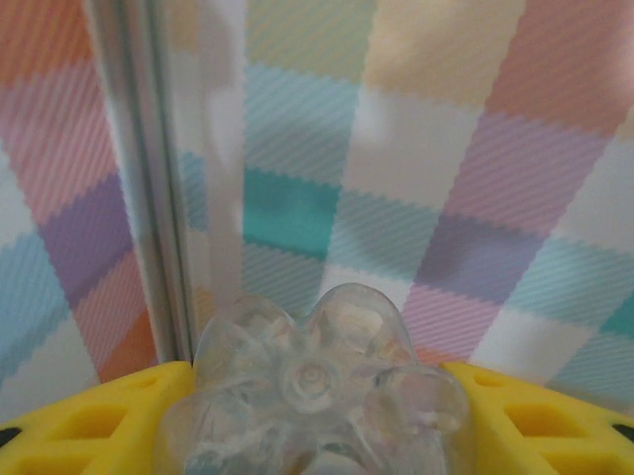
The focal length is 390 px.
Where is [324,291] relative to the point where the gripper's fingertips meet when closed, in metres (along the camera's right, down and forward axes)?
(0.013, 0.021, 0.322)

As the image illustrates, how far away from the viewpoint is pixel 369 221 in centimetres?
34.8

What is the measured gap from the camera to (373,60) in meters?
0.27

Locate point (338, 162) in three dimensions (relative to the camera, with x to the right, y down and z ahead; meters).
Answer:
(0.022, -0.063, 0.320)

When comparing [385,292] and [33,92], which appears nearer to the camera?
[33,92]

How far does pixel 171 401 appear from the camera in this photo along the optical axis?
7.7cm

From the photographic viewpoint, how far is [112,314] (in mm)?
370

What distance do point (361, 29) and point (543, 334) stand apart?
1.078ft

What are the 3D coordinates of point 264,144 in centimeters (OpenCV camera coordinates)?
(-4.0, -7.9, 32.6)

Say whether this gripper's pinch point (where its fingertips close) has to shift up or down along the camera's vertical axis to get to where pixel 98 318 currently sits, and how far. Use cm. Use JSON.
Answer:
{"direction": "down", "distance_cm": 3.7}

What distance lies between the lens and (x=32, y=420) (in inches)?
2.57

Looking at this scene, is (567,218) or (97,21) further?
(567,218)

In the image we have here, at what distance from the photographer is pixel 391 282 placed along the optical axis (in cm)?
38.5

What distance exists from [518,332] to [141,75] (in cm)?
40.8

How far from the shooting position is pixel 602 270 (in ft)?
1.06

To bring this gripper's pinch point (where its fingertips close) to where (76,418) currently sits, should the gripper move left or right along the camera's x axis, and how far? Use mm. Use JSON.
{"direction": "left", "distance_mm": 43}

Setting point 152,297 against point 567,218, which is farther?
point 152,297

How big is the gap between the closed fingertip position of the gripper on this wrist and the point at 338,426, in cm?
2.8

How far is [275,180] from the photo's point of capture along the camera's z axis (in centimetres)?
34.5

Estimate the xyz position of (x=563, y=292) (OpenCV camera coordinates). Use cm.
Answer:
(22.5, 4.8, 34.5)

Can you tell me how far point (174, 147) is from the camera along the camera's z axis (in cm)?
34.3

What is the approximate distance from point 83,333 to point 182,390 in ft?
1.01

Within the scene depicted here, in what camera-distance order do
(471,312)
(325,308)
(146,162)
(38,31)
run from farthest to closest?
(471,312) → (146,162) → (38,31) → (325,308)

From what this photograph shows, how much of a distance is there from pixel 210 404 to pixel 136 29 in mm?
282

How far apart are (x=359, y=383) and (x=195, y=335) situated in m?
0.48

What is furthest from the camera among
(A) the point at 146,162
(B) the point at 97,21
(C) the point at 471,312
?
(C) the point at 471,312

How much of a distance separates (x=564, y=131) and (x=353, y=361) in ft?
0.89
